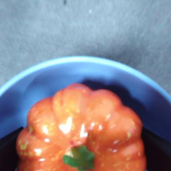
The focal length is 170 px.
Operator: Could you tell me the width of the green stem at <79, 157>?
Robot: 0.014 m.
